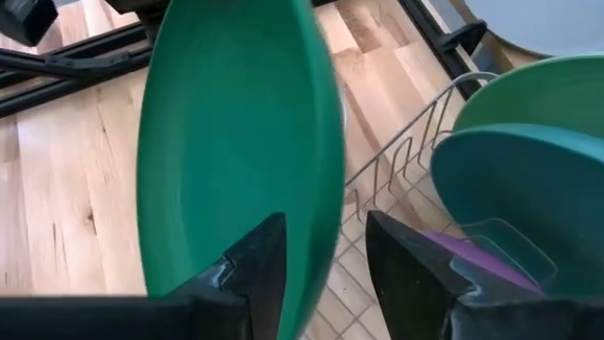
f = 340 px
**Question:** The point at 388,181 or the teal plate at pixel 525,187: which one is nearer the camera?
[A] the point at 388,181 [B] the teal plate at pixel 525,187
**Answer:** [B]

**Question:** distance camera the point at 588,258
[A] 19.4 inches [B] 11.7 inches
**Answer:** [B]

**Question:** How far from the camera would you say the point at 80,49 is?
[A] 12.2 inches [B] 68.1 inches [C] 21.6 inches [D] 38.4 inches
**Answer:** [C]

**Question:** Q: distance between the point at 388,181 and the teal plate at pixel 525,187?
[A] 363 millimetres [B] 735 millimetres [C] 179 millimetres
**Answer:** [C]

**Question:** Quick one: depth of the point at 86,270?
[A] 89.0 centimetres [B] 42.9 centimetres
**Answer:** [B]

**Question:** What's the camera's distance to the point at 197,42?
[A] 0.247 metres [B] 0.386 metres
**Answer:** [A]

